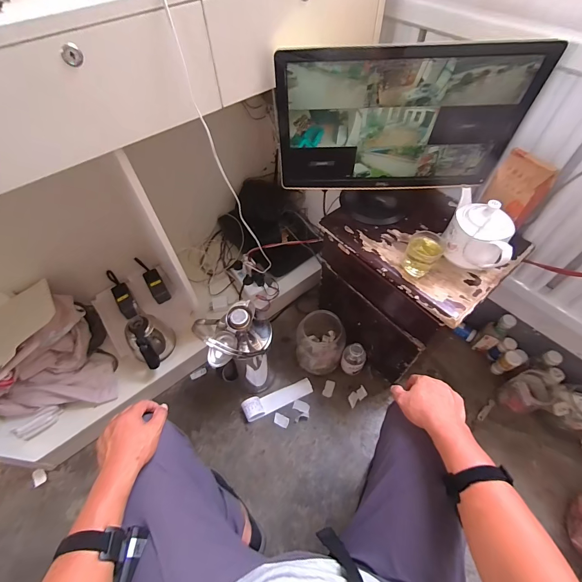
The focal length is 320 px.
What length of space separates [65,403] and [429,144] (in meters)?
1.204

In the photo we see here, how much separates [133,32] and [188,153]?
592 millimetres

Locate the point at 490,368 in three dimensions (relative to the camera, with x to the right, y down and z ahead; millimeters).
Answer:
(692, 269, 1096)

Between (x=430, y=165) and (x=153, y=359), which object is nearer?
(x=430, y=165)

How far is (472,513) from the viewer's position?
1.278 ft

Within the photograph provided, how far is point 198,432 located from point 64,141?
2.826ft

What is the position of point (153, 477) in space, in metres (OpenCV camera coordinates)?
(-0.224, 0.303, 0.513)

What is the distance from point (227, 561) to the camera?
0.511 meters

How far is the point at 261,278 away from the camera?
3.681 ft

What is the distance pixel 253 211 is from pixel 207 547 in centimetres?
98.2

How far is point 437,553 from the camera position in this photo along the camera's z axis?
451 mm

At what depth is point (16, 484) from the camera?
955mm

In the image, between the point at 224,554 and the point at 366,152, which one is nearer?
the point at 224,554

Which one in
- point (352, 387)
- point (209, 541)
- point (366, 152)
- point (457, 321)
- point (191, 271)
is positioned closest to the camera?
point (209, 541)

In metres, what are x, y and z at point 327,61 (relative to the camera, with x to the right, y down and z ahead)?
(0.064, -0.403, 0.554)

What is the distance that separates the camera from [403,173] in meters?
0.750

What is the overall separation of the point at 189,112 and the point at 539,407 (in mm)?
1195

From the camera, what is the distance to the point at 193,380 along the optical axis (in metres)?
1.097

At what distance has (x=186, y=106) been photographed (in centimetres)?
52.0

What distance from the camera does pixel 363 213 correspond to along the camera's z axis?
33.62 inches

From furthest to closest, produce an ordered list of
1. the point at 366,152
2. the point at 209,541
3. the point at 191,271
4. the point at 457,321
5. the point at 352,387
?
the point at 191,271
the point at 352,387
the point at 366,152
the point at 457,321
the point at 209,541

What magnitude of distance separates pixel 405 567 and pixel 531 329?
0.834 m

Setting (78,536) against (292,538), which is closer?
(78,536)
